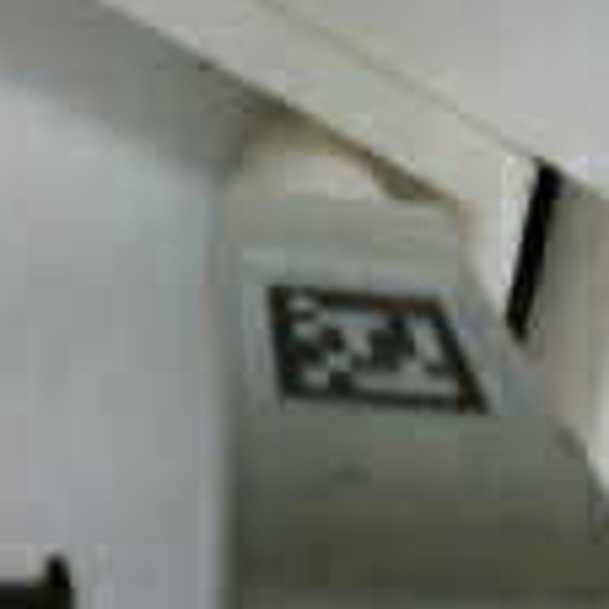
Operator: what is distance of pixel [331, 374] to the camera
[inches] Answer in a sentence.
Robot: Pixel [331, 374] is at a depth of 3.3 in.
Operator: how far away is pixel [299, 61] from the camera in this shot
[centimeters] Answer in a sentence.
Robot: Pixel [299, 61] has a depth from the camera of 11.9 cm.
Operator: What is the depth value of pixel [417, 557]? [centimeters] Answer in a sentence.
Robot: The z-distance from the camera to pixel [417, 557] is 6.5 cm.
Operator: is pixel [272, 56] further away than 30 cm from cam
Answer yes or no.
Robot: no
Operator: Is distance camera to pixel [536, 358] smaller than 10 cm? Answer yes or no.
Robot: no
